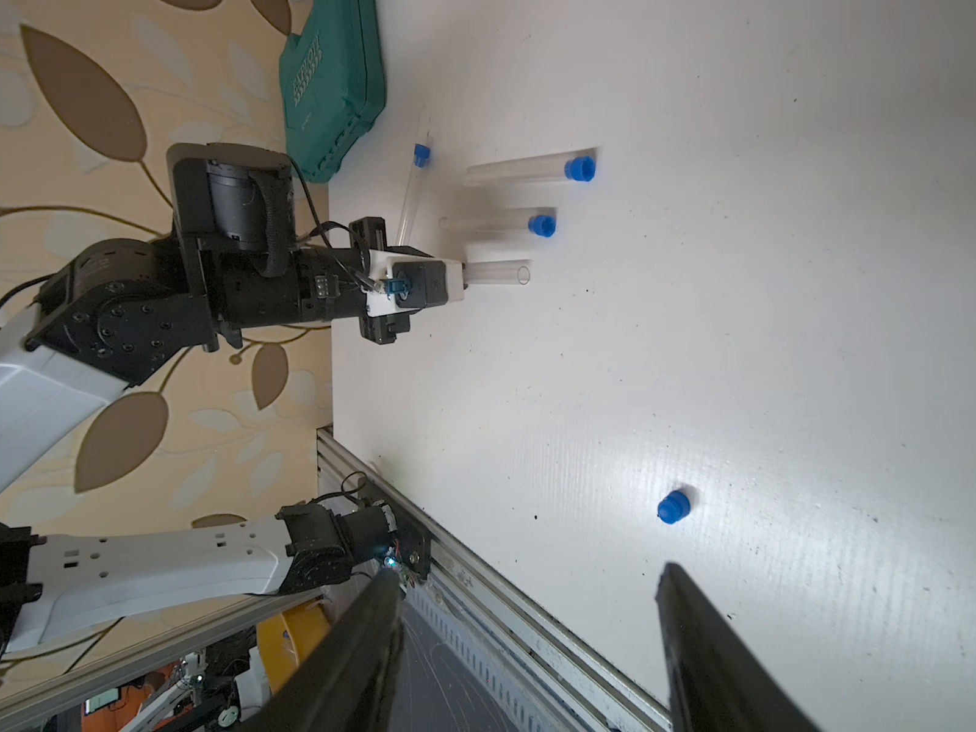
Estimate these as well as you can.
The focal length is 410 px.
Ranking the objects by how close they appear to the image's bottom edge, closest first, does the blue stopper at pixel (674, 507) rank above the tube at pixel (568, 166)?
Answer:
yes
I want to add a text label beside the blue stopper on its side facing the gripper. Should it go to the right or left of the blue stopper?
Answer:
left
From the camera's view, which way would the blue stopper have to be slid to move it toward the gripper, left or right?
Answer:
left
